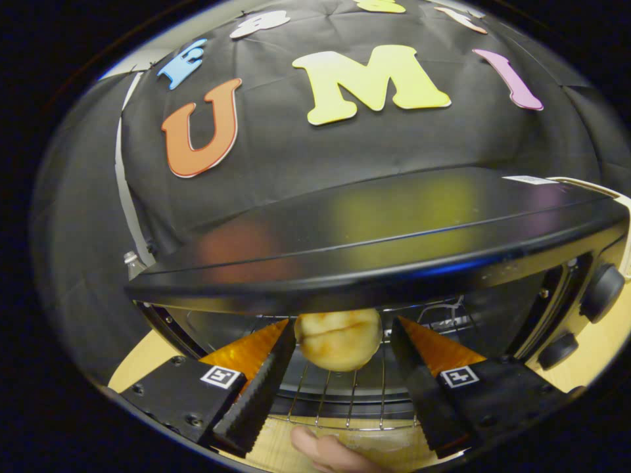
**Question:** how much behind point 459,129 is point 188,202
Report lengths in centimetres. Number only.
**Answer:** 20.5

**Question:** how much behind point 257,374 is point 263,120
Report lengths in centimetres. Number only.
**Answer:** 37.1

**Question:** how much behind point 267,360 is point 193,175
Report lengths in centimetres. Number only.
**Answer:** 43.1

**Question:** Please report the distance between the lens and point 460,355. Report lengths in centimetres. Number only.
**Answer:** 7.2

